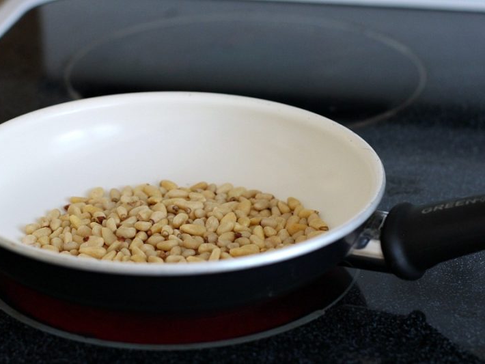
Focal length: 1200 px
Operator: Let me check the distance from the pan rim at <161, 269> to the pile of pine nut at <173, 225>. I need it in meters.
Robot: approximately 0.120 metres
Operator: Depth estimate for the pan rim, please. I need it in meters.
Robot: approximately 0.525 metres
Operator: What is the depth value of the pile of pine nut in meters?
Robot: approximately 0.645 metres
